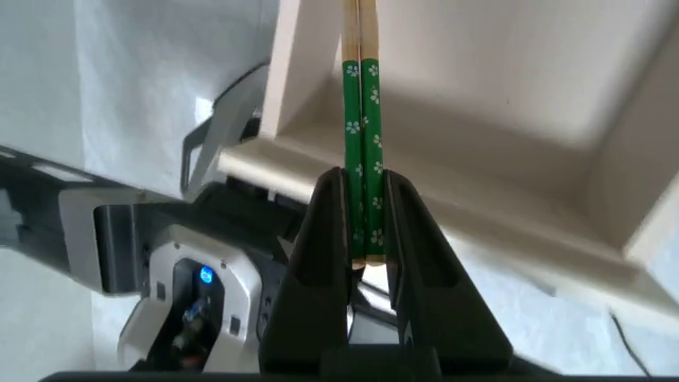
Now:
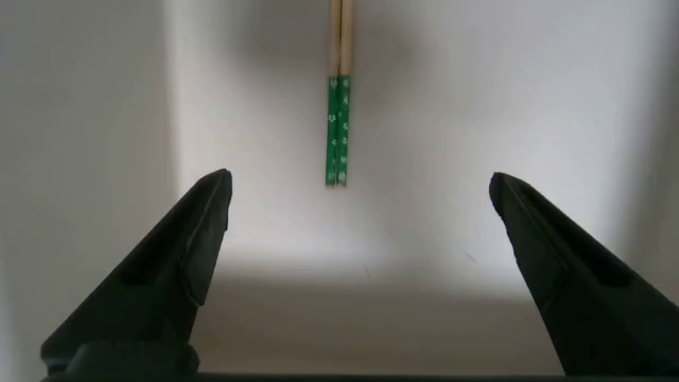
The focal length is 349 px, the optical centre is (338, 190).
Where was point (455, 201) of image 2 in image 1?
[512, 62]
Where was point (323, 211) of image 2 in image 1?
[422, 53]
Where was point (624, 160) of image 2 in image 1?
[638, 52]
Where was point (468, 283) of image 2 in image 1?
[503, 124]
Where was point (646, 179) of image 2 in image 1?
[646, 66]
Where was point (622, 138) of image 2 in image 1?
[643, 36]
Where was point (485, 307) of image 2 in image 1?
[509, 143]
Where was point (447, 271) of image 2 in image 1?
[491, 111]
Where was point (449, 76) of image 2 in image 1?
out of view
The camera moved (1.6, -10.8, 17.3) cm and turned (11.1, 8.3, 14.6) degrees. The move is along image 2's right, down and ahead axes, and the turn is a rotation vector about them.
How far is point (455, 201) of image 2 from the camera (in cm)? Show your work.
Match in image 1: (512, 62)
Lens distortion: small
Without the rotation = (512, 62) rotated by (-11.1, -8.3, -14.6) degrees = (420, 109)
Shift in y = 109 − 201 = -92 px
Pixels from centre = 109 − 190 = -81 px
Depth = (focal length × move down − pixels from centre × move ahead) / shift = (349 × (-10.8) − (-81) × 17.3) / (-92) = (-3769.2 − (-1401.3)) / (-92) = -2367.9 / (-92) = 25.7 cm
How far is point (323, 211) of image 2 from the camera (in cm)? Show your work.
Match in image 1: (422, 53)
Lens distortion: small
Without the rotation = (422, 53) rotated by (-11.1, -8.3, -14.6) degrees = (341, 118)
Shift in y = 118 − 211 = -93 px
Pixels from centre = 118 − 190 = -72 px
Depth = (focal length × move down − pixels from centre × move ahead) / shift = (349 × (-10.8) − (-72) × 17.3) / (-93) = (-3769.2 − (-1245.6)) / (-93) = -2523.6 / (-93) = 27.1 cm
